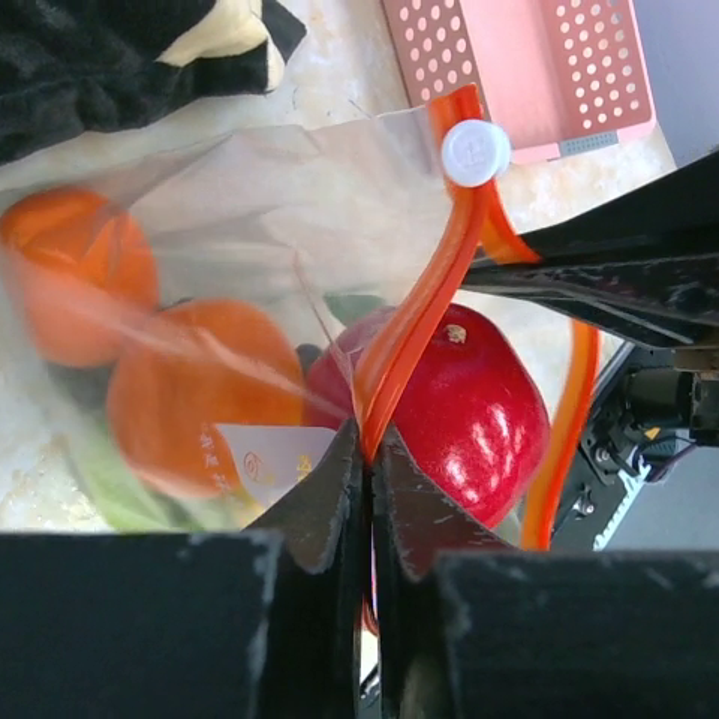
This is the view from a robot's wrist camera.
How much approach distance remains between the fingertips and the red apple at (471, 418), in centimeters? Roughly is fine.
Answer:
1 centimeter
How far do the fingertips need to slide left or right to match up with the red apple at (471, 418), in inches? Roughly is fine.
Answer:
Right: 1 inch
